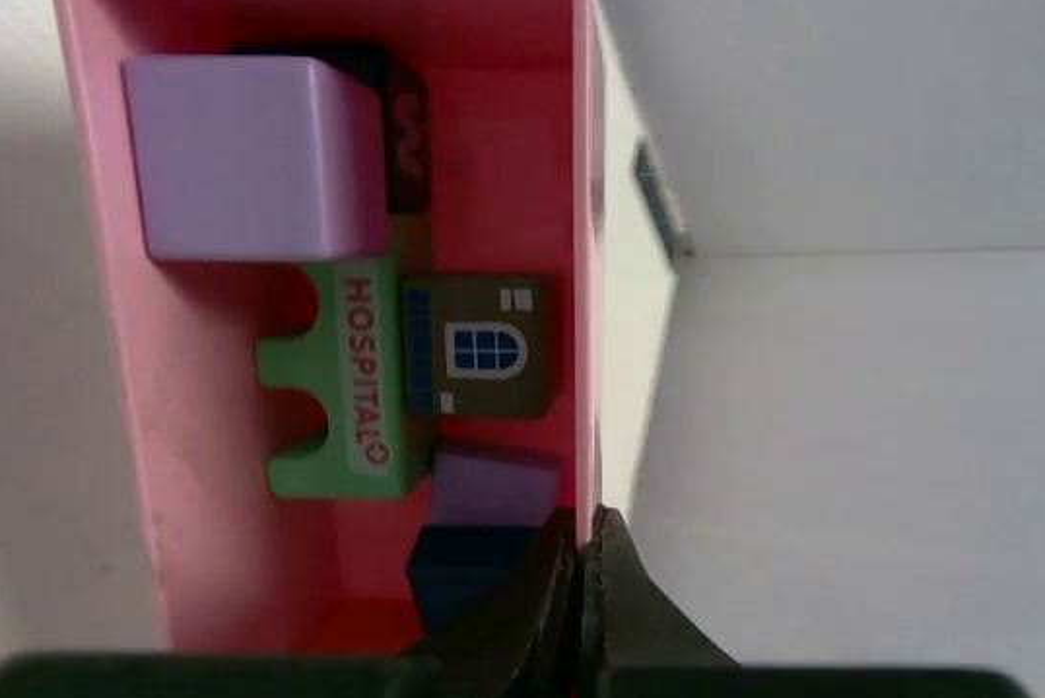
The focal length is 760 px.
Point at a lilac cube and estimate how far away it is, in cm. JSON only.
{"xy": [257, 148], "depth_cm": 11.1}
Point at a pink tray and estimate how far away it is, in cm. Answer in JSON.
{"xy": [257, 570], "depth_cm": 15.1}
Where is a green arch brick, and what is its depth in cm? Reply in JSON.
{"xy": [373, 453], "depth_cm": 15.1}
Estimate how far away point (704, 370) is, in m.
0.610
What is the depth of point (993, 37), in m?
0.420
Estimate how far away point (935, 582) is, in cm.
48.6
